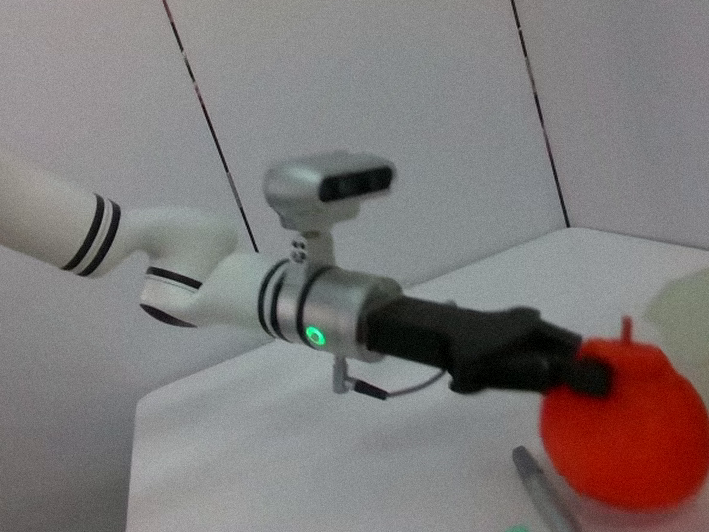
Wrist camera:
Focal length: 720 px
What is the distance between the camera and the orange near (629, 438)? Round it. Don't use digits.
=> thirty-seven centimetres
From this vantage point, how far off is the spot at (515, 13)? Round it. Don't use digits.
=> ninety centimetres
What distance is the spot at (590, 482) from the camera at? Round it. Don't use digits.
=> thirty-nine centimetres
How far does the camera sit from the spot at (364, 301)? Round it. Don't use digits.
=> forty-six centimetres
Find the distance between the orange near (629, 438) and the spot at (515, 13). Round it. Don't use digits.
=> sixty-six centimetres
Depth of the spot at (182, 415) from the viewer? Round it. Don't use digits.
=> seventy-five centimetres
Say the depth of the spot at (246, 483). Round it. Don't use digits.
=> fifty-seven centimetres
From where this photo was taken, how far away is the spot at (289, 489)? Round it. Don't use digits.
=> fifty-four centimetres
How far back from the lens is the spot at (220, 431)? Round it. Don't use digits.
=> sixty-eight centimetres
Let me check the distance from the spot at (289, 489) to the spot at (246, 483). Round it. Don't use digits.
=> five centimetres
